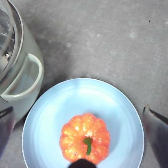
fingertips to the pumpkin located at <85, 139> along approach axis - 10.1 cm
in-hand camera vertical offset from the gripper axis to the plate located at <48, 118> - Down: 12.4 cm
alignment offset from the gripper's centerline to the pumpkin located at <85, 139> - Right: 0.9 cm / down: 11.0 cm
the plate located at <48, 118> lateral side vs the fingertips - Left
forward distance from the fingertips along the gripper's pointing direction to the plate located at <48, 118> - 17.5 cm
